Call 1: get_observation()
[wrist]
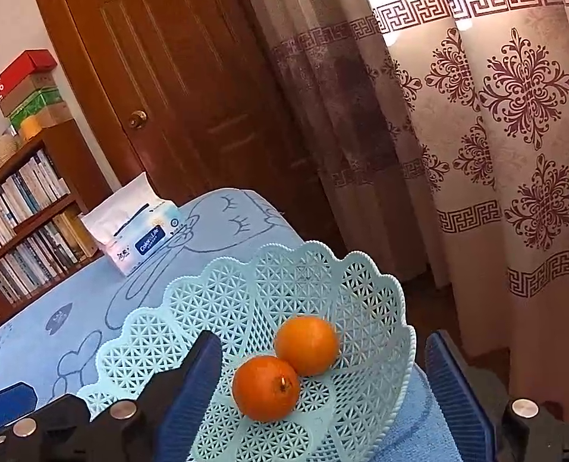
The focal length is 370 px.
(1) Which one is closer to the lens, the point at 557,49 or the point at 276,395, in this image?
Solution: point at 276,395
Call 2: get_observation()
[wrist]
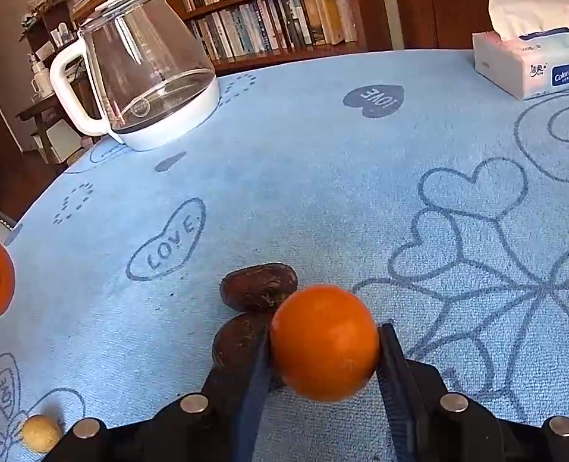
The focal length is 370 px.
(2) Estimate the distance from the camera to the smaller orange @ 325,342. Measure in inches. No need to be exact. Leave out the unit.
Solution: 4
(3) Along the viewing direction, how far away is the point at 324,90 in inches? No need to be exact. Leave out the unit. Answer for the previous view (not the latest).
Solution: 36
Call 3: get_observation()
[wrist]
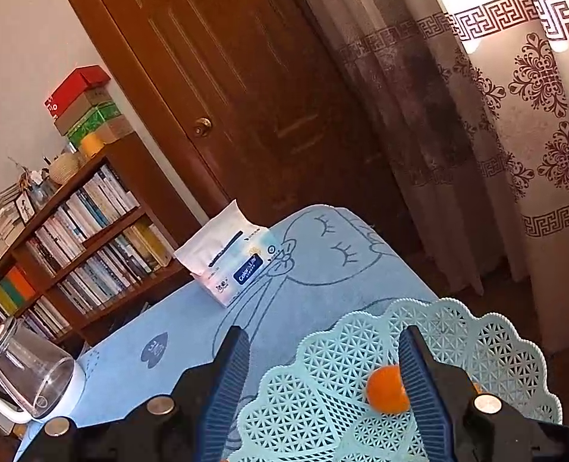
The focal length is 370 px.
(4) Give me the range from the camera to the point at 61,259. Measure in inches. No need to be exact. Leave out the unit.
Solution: 59
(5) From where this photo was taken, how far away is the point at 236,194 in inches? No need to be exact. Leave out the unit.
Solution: 59
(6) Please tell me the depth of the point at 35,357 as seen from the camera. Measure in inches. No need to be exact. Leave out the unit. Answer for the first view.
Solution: 16
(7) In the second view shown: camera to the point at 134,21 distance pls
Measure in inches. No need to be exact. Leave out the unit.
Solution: 14
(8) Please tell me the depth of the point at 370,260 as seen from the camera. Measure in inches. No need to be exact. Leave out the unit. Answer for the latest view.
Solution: 17
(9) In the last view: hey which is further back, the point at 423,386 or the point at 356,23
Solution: point at 356,23
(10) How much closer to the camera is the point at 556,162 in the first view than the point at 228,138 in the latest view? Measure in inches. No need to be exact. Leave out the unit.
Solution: 41
